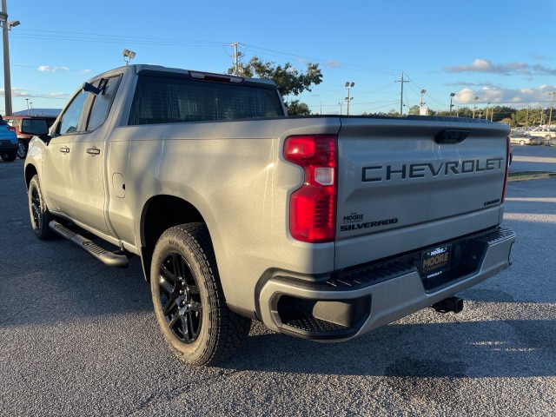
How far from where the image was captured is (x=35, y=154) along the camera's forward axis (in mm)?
5652

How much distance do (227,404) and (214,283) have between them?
0.69m

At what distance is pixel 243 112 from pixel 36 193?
3.33m

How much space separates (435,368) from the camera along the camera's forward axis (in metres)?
2.96

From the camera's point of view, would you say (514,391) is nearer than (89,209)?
Yes

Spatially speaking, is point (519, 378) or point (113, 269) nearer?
point (519, 378)

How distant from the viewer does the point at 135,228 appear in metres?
3.36

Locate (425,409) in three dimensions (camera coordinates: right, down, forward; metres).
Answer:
(0.83, 1.13, 2.52)

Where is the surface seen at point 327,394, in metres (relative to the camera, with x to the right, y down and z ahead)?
(0.29, 1.11, 2.67)

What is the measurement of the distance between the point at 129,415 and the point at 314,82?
3302cm

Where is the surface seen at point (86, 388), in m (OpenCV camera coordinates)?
(-1.15, 1.09, 2.70)

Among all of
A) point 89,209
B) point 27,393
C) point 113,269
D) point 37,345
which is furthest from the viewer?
point 113,269

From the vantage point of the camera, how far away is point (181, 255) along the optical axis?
9.68 feet

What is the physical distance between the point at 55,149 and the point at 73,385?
117 inches

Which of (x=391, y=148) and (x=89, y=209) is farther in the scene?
(x=89, y=209)

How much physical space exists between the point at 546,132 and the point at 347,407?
7043 cm

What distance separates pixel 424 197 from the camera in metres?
2.64

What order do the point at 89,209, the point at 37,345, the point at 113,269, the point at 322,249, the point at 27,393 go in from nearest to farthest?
the point at 322,249, the point at 27,393, the point at 37,345, the point at 89,209, the point at 113,269

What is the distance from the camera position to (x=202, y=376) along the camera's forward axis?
2.85 meters

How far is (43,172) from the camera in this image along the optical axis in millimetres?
5332

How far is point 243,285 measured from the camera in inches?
96.8

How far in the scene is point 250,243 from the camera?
2.38 metres

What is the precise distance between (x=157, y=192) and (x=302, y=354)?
1.50 meters
